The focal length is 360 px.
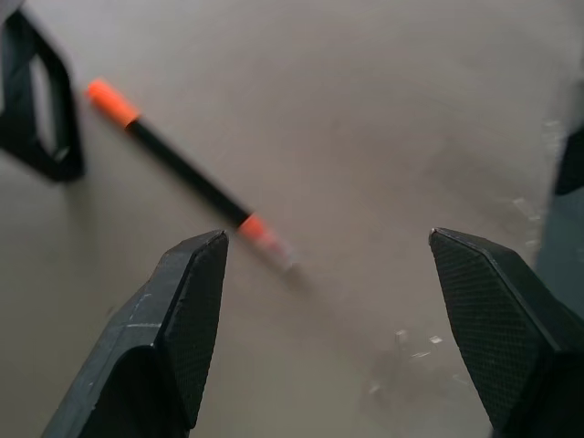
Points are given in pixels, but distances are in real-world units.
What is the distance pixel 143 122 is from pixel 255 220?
0.074 meters

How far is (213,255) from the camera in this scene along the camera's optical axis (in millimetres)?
85

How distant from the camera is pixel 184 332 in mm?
66

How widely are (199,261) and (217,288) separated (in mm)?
16

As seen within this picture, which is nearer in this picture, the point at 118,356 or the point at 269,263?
the point at 118,356

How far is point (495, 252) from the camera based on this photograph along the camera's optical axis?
7.6 cm

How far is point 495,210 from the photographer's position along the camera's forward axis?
22.3 centimetres

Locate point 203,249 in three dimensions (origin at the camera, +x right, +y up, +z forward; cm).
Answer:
(-1.9, -0.6, 7.8)

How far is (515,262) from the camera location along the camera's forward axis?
7.3cm

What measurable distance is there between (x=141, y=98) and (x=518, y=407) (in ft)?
0.627

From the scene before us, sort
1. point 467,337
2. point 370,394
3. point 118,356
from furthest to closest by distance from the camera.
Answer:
1. point 370,394
2. point 467,337
3. point 118,356

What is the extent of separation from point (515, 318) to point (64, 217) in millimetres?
158

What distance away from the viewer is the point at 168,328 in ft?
0.200

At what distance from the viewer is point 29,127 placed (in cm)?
13.1

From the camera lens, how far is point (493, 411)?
0.223 ft

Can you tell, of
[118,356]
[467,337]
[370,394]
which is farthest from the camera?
[370,394]

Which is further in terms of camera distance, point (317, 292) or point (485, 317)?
point (317, 292)

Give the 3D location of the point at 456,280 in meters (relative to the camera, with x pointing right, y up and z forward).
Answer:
(0.040, -0.015, 0.087)

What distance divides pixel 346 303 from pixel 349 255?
0.024m

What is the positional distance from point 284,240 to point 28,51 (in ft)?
0.430

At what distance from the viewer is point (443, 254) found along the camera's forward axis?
0.307ft

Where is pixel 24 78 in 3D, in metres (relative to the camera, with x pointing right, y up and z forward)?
(-0.103, 0.055, 0.136)
